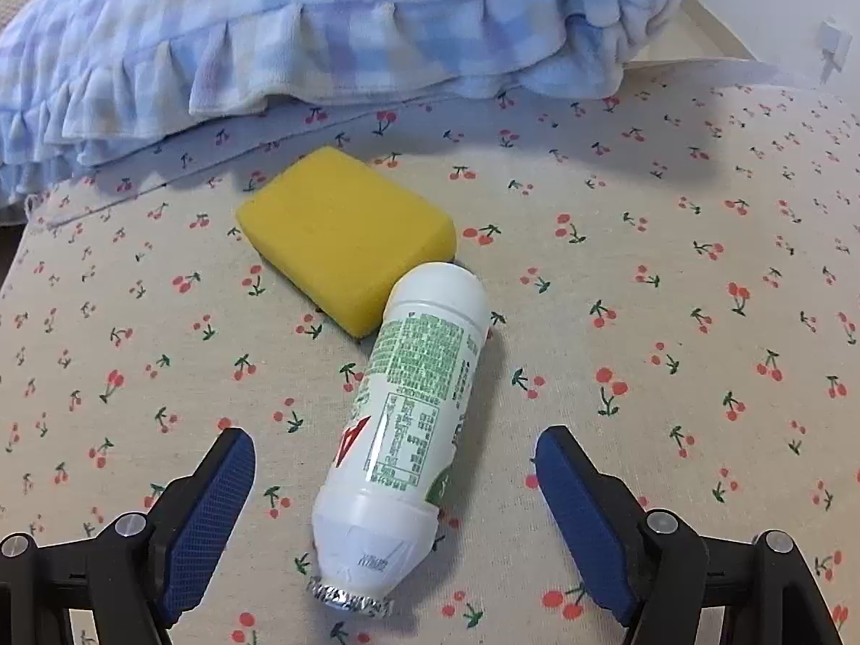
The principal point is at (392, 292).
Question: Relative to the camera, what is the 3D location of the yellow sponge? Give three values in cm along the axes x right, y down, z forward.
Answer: (-2.1, -3.3, 17.5)

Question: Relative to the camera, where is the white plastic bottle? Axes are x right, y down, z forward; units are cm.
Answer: (0.2, 3.1, 12.2)

